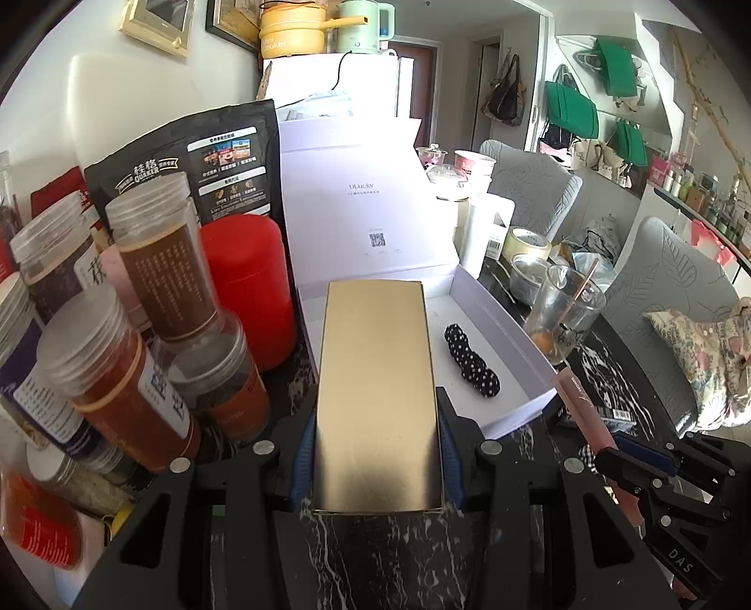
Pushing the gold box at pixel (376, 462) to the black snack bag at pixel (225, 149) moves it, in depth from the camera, farther
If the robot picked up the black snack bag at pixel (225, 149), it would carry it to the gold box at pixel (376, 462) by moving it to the right in the frame.
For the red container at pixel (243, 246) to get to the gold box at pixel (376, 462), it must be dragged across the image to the right.
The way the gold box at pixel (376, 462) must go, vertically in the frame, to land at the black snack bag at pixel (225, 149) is up.
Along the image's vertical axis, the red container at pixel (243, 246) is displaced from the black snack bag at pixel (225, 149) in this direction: down.
